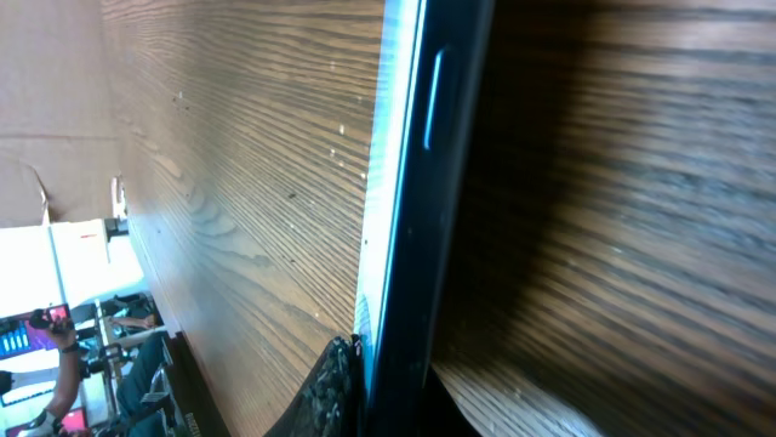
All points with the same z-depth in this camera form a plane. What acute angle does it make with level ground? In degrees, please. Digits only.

51

